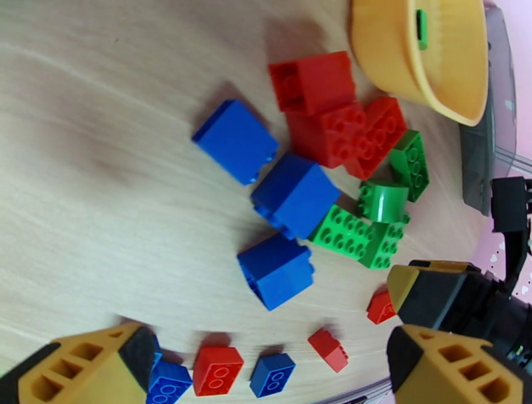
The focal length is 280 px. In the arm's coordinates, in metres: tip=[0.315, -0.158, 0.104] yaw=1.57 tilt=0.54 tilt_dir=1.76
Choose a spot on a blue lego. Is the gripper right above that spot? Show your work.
Blue lego: pixel (231, 136)
Going straight down, the gripper lands at: (191, 235)
Gap right in the picture ≈ 0.022 m
Gap up in the picture ≈ 0.060 m
Picture right, in the arm's axes = (cos(yaw), sin(yaw)) = (cos(1.57), sin(1.57)) = (0.001, 1.000)
Picture up, in the arm's axes = (-sin(yaw), cos(yaw)) = (-1.000, 0.001)
Move = gap right × picture right + gap up × picture up = 0.022 × (0.001, 1.000) + 0.060 × (-1.000, 0.001) = (-0.060, 0.022) m
Target = tip + move = (0.315, -0.158) + (-0.060, 0.022) = (0.255, -0.136) m
Distance to move = √((-0.060)² + 0.022²) = 0.064 m
Lined up (within 0.02 m)? 0.064 ≥ 0.02, so no
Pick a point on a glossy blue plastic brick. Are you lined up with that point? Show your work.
Glossy blue plastic brick: pixel (274, 369)
Going straight down, the gripper lands at: (191, 235)
Gap right in the picture ≈ 0.049 m
Gap up in the picture ≈ -0.144 m
Picture right, in the arm's axes = (cos(yaw), sin(yaw)) = (cos(1.57), sin(1.57)) = (0.001, 1.000)
Picture up, in the arm's axes = (-sin(yaw), cos(yaw)) = (-1.000, 0.001)
Move = gap right × picture right + gap up × picture up = 0.049 × (0.001, 1.000) + (-0.144) × (-1.000, 0.001) = (0.144, 0.049) m
Target = tip + move = (0.315, -0.158) + (0.144, 0.049) = (0.459, -0.109) m
Distance to move = √(0.144² + 0.049²) = 0.152 m
Lined up (within 0.02 m)? 0.152 ≥ 0.02, so no
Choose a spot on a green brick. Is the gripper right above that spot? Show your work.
Green brick: pixel (407, 156)
Going straight down, the gripper lands at: (191, 235)
Gap right in the picture ≈ 0.180 m
Gap up in the picture ≈ 0.041 m
Picture right, in the arm's axes = (cos(yaw), sin(yaw)) = (cos(1.57), sin(1.57)) = (0.001, 1.000)
Picture up, in the arm's axes = (-sin(yaw), cos(yaw)) = (-1.000, 0.001)
Move = gap right × picture right + gap up × picture up = 0.180 × (0.001, 1.000) + 0.041 × (-1.000, 0.001) = (-0.041, 0.180) m
Target = tip + move = (0.315, -0.158) + (-0.041, 0.180) = (0.274, 0.022) m
Distance to move = √((-0.041)² + 0.180²) = 0.185 m
Lined up (within 0.02 m)? 0.185 ≥ 0.02, so no
